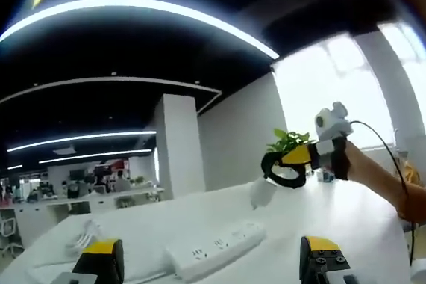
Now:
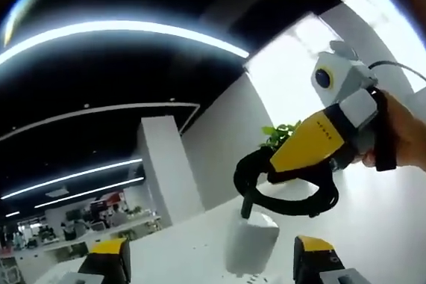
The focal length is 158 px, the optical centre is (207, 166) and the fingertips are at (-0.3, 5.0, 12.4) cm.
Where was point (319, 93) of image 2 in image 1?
[315, 128]
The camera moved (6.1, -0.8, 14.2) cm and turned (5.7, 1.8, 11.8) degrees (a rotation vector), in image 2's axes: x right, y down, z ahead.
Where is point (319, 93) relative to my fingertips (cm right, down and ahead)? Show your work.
In image 1: (315, 128)
Lens distortion: noticeable, but triangulation still works here
Corrected for the turn = (315, 128) rotated by (-5.7, -1.8, -11.8) degrees = (297, 125)
Disparity in y = 125 - 93 = 32 px
Pixels from centre = 125 - 166 = -41 px
Depth = (focal length × move down - pixels from centre × move ahead) / disparity = (158 × (-0.8) - (-41) × 14.2) / 32 = (-126.4 - (-582.2)) / 32 = 455.8 / 32 = 14.2 cm
Right of the camera ≈ 13.7 cm
Down from the camera ≈ -8.9 cm
From the fingertips = (right, down, depth) - fingertips = (13.7, -8.9, 14.2) - (-0.3, 5.0, 12.4) = (14.0, -13.9, 1.8) cm
If I closed now, would that point be between the fingertips? no
